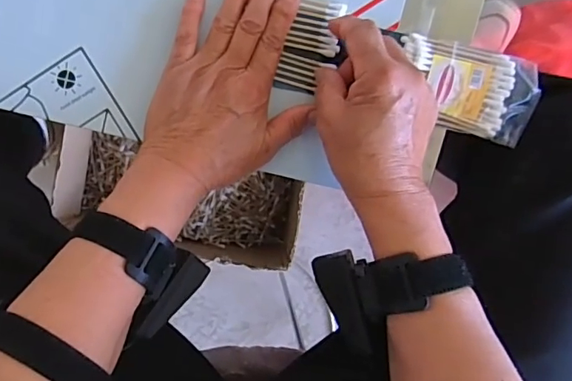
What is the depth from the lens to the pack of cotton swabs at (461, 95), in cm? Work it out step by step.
Opposite edges: (393, 33), (538, 76)
Physical span parallel to the image plane ~ 11.2 cm
Span in pixels = sqrt((538 - 393)**2 + (76 - 33)**2) = 151 px
Focal length ~ 500 px
Distance from the camera = focal length * physical span / span in pixels = 500 * 11.2 / 151 = 37.1 cm
